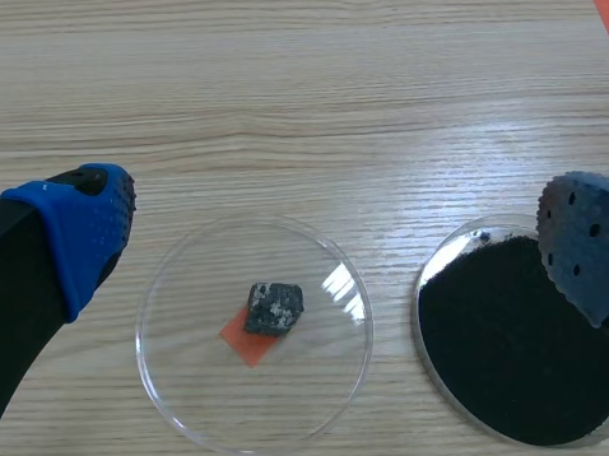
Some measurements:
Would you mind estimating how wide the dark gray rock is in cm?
About 2.1cm, judging by the image.
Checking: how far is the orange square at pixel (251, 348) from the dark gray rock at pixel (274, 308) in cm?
It's about 2.3cm.
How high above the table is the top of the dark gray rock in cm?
It reaches 2.2cm.
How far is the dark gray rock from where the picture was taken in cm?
Around 18.3cm.
